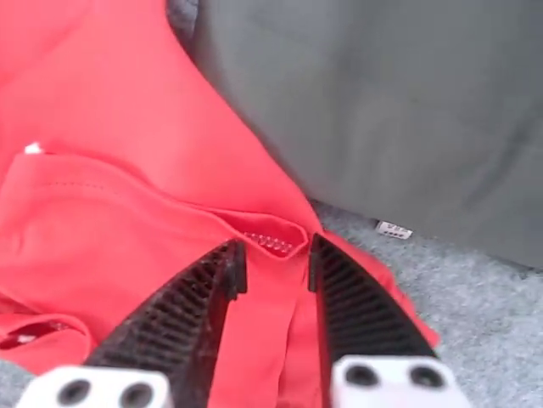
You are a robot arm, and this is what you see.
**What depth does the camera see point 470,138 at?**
14.7cm.

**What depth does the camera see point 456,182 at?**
15.3cm.

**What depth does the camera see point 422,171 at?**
15.0cm.

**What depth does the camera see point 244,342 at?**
16.3cm.

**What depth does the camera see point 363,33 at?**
13.2cm.

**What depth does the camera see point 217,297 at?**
10.9cm.

